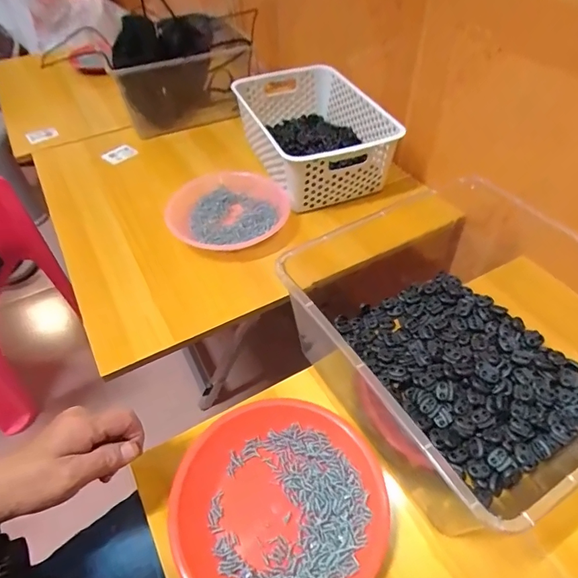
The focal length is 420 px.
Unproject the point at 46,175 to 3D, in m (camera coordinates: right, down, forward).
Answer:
(-0.592, -0.277, 1.032)

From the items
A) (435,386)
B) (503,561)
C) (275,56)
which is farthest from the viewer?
(275,56)

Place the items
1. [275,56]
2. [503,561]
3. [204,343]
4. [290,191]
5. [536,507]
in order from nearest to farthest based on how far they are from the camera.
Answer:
[536,507] < [503,561] < [290,191] < [204,343] < [275,56]

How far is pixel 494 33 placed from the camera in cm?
55.1

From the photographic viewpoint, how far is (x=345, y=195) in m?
0.71

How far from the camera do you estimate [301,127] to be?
0.87 m

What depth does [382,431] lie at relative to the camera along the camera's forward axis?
1.483 feet

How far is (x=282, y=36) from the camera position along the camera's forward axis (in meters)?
1.03

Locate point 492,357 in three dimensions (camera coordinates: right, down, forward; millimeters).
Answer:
(235, 80, 490)

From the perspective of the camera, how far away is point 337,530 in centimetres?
38.6

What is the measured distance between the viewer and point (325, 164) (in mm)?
643

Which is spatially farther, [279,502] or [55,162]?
[55,162]

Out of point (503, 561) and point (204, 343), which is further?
point (204, 343)

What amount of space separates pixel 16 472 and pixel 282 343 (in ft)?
2.06

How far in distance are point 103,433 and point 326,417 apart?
21.6 centimetres

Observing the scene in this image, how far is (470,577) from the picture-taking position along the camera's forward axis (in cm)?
36.8

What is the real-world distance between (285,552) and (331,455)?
96mm

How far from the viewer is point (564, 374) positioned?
0.47m

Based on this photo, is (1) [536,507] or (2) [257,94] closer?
(1) [536,507]

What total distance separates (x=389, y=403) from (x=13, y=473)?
30.0 cm

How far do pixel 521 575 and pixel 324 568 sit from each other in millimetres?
170

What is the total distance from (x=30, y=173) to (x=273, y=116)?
0.95 m

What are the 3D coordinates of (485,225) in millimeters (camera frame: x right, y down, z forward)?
(315, -102, 680)
